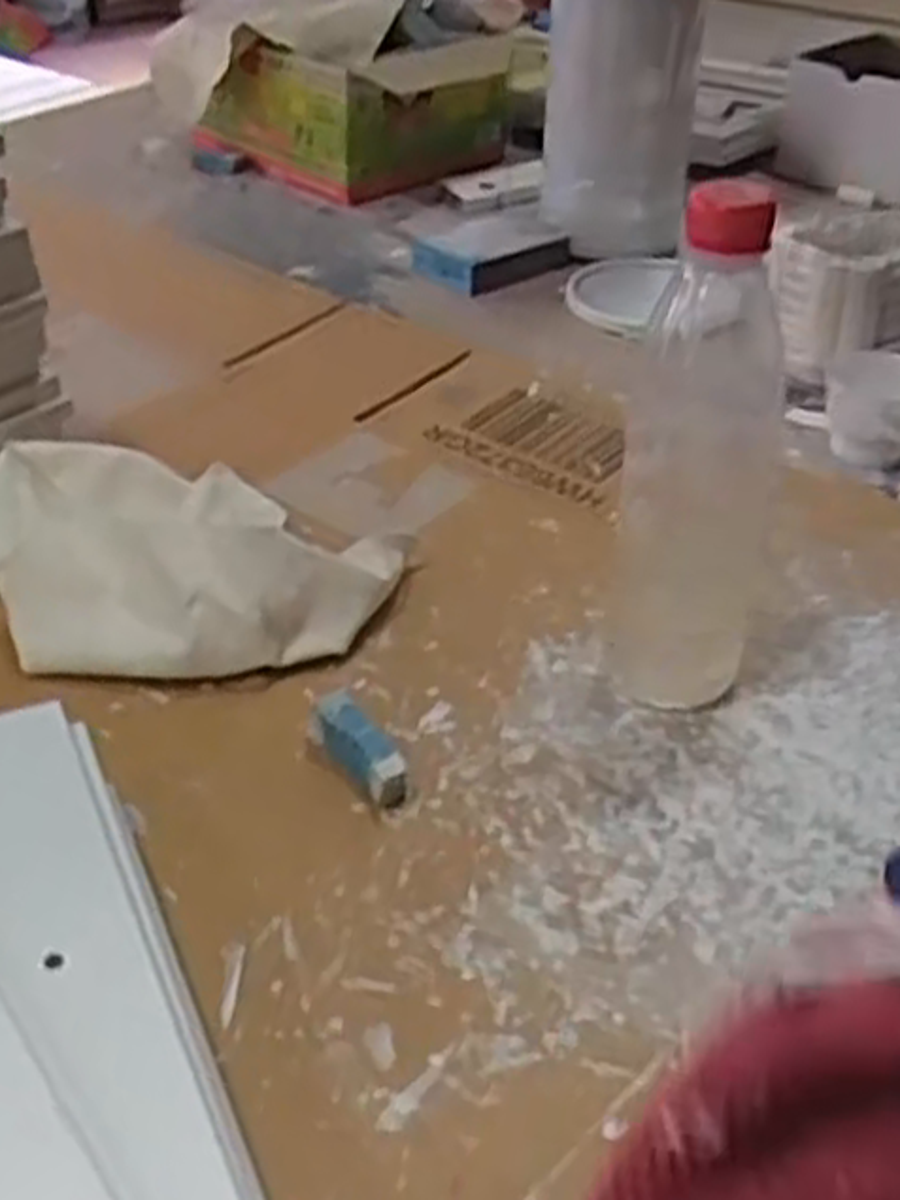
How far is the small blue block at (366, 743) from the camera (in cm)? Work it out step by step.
Opposite edges: (316, 703), (406, 798)
True size ≈ 5.5 cm
Size in the image = √((406 − 316)² + (798 − 703)²) = 131 px
Focal length ≈ 1370 px
Depth = focal length × true size ÷ size in the image = 1370 × 5.5 ÷ 131 = 57.5 cm
